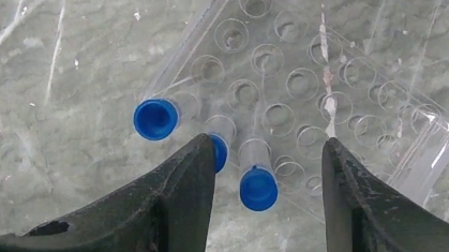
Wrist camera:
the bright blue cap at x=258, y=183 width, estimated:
13 millimetres
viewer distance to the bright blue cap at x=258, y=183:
159 millimetres
